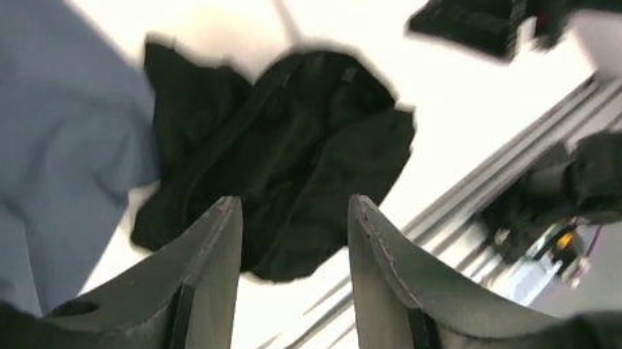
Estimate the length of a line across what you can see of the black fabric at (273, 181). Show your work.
Real size: about 18.4 cm
Opposite edges: (266, 277), (282, 58)
Apparent size = sqrt((282 - 266)^2 + (277 - 58)^2) = 220 px
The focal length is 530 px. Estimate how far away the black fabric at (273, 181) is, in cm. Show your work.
Distance = focal length * real size / apparent size = 530 * 18.4 / 220 = 44.3 cm
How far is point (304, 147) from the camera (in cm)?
44.0
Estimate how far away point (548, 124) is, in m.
0.689
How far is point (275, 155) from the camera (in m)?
0.407
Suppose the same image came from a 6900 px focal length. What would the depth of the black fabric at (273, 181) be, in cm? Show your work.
Distance = focal length * real size / apparent size = 6900 * 18.4 / 220 = 577.1 cm
